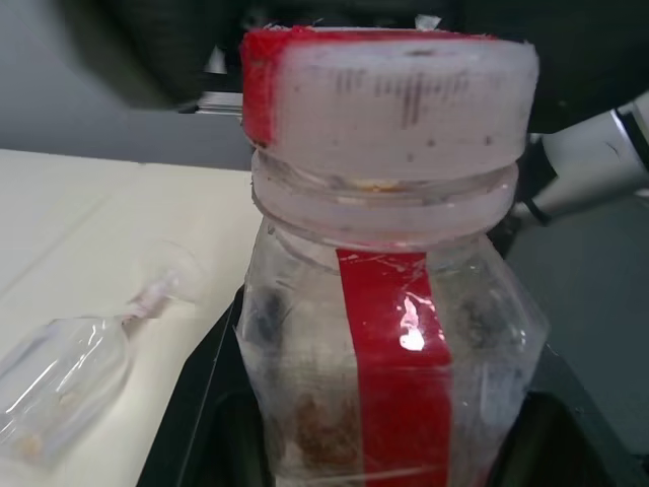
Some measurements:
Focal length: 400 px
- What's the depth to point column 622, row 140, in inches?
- Approx. 9.3 inches.
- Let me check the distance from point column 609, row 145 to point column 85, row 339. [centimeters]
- Approx. 40.6 centimeters.
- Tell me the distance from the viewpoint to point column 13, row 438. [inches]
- Approx. 10.3 inches.
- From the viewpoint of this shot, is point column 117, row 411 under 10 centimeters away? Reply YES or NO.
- NO.
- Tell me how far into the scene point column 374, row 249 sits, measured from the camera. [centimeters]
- Approx. 5.8 centimeters.
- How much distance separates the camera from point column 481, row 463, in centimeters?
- Approx. 6.0 centimeters.
